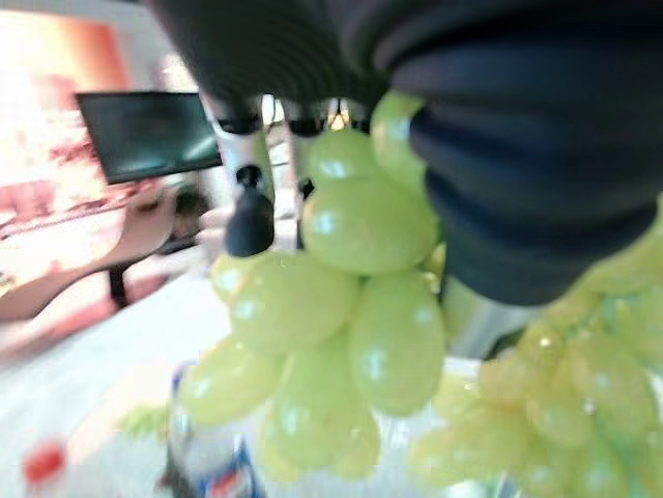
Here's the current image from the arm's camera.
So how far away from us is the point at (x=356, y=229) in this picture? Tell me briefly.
Looks like 0.078 m.
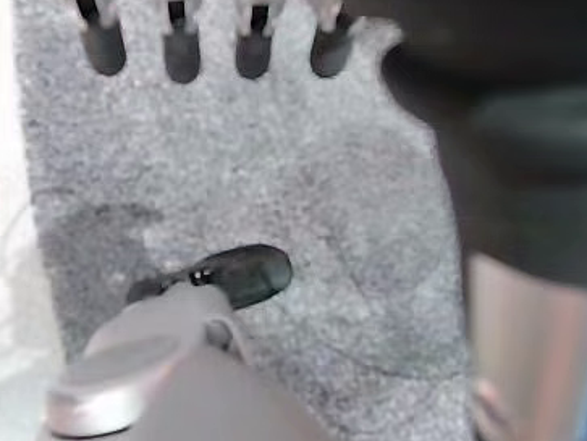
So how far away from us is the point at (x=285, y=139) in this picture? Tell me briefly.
Looks like 0.639 m.
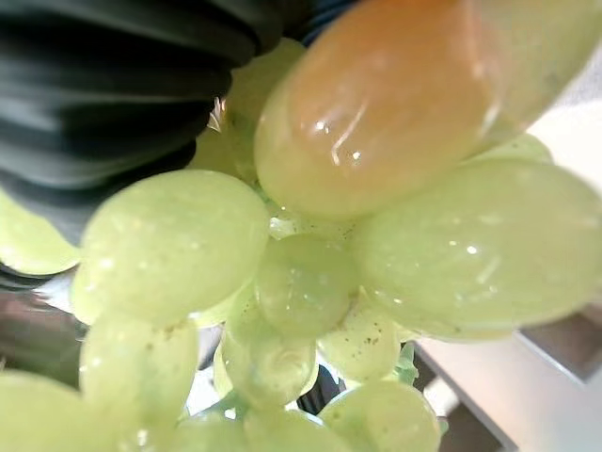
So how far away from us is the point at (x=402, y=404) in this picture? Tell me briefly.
Looks like 0.080 m.
